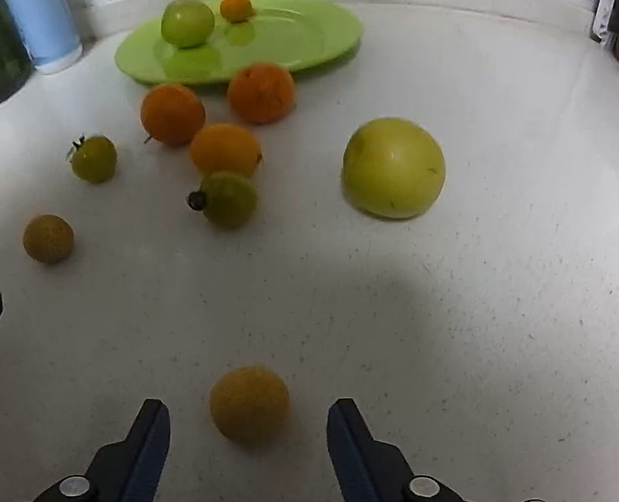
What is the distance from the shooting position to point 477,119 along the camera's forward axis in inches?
10.74

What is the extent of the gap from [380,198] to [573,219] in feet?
0.447

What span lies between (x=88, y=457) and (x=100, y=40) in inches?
18.25

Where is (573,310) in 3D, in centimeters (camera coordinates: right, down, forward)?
(13.7, 2.5, 17.6)

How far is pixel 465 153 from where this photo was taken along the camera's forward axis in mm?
245

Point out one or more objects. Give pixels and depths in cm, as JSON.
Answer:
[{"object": "speckled white worktop", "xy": [506, 307], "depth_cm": 17.7}]

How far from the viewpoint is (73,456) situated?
0.129 metres

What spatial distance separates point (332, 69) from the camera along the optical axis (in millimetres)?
310

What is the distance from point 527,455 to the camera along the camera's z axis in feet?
0.440

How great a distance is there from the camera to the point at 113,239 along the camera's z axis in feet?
0.653

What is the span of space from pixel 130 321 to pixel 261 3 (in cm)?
37.6

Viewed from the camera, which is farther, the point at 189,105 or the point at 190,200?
the point at 189,105

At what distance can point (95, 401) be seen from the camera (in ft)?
0.475

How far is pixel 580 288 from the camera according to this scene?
0.605 feet

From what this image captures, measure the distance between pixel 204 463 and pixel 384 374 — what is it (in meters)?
0.078

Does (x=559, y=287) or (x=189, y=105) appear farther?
(x=189, y=105)

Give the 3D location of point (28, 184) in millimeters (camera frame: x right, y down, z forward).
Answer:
(-192, -53, 233)

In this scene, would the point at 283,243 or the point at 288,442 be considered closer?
the point at 288,442
